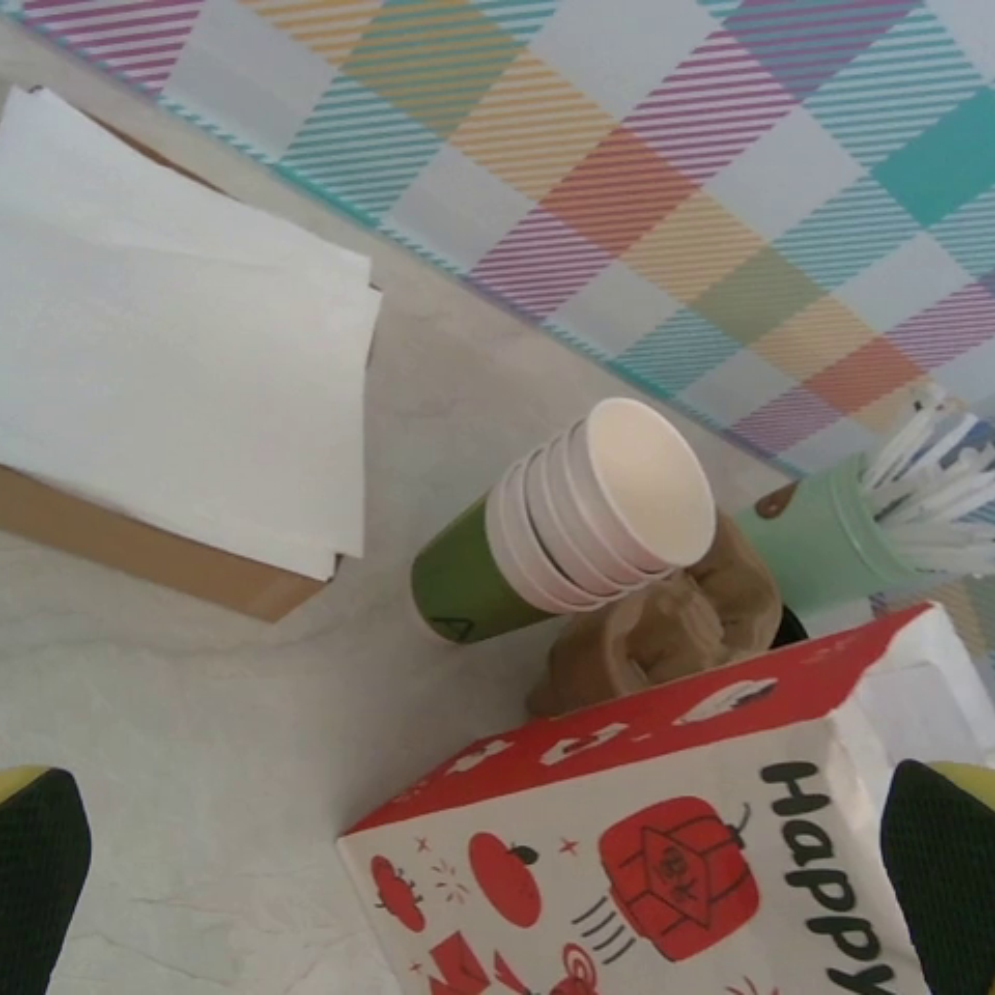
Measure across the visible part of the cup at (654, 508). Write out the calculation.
Actual size: about 8.4 cm
Opposite edges: (591, 413), (691, 563)
Size in the image = sqrt((691 - 591)^2 + (563 - 413)^2) = 180 px
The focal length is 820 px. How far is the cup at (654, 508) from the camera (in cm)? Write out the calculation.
Depth = focal length * actual size / size in the image = 820 * 8.4 / 180 = 38.3 cm
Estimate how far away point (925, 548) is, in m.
0.601
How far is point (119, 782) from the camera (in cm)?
34.3
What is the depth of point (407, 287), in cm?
61.1
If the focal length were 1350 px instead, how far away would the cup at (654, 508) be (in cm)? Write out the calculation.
Depth = focal length * actual size / size in the image = 1350 * 8.4 / 180 = 63.0 cm
